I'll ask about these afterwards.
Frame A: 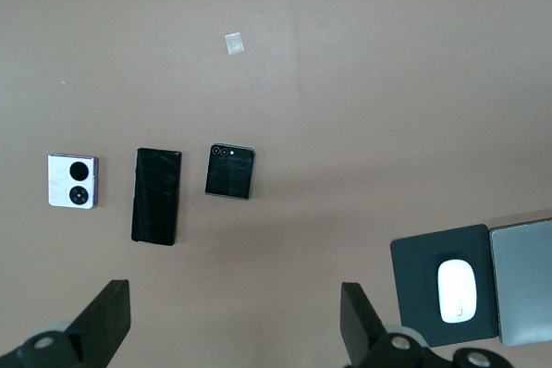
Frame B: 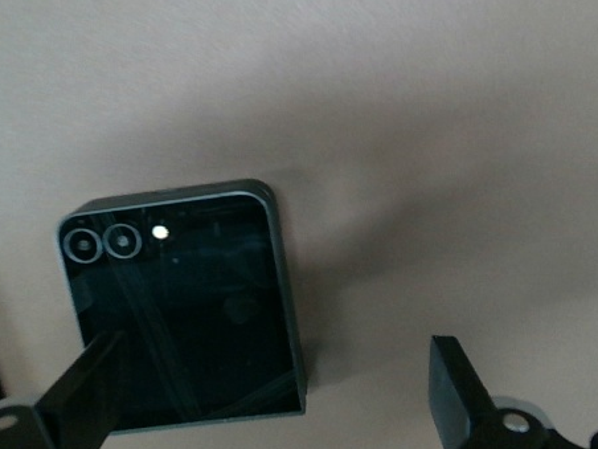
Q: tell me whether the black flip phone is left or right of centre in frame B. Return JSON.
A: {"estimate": "left"}
